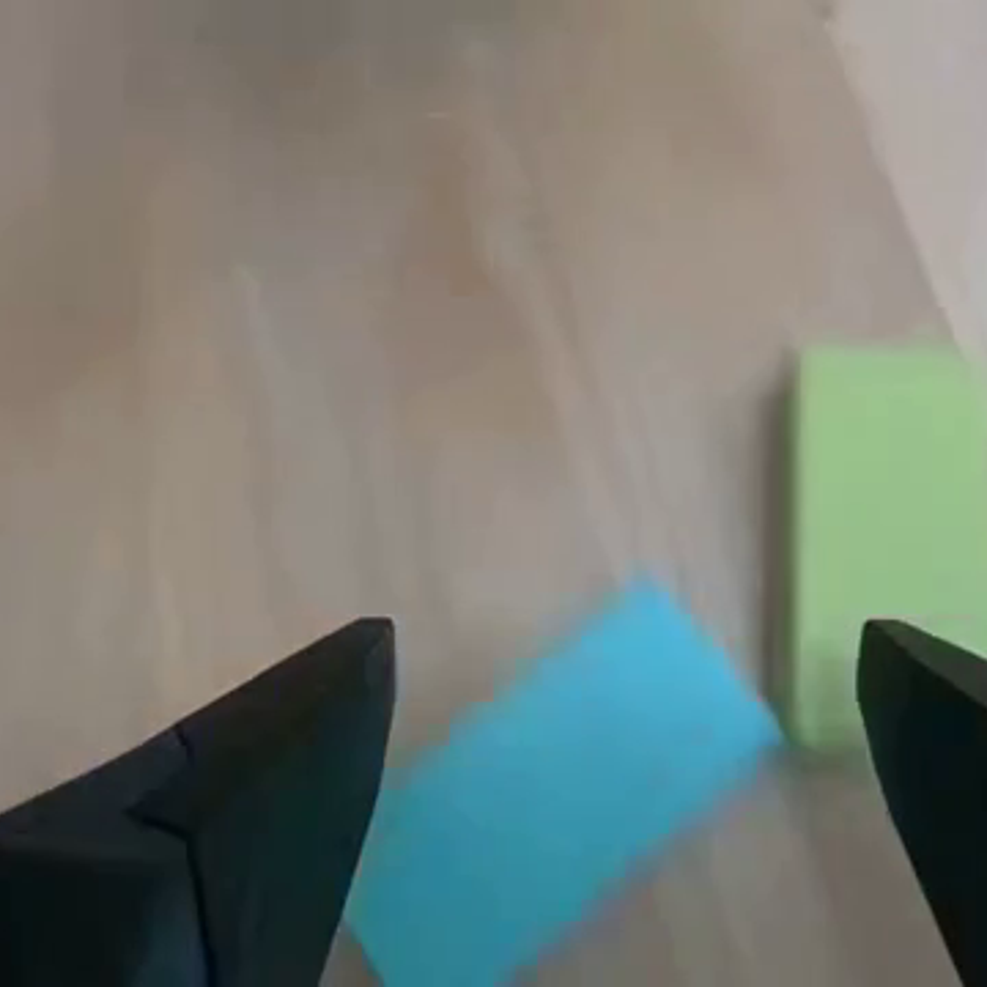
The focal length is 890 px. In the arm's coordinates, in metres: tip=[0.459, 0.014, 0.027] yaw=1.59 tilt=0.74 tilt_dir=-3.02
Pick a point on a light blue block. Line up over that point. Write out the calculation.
Light blue block: at (552, 799)
Spot straight below the gripper: (627, 671)
Offset right in the picture ≈ -0.010 m
Offset up in the picture ≈ -0.017 m
Picture right, in the arm's axes = (cos(yaw), sin(yaw)) = (cos(1.59), sin(1.59)) = (-0.019, 1.000)
Picture up, in the arm's axes = (-sin(yaw), cos(yaw)) = (-1.000, -0.019)
Move = offset right · picture right + offset up · picture up = -0.010 · (-0.019, 1.000) + (-0.017) · (-1.000, -0.019) = (0.017, -0.010) m
Goal = tip + move = (0.459, 0.014) + (0.017, -0.010) = (0.476, 0.004) m
Length of the move = √(0.017² + (-0.010)²) = 0.01972 m
Lined up before moving (within 0.02 m)? 0.01972 < 0.02, so yes
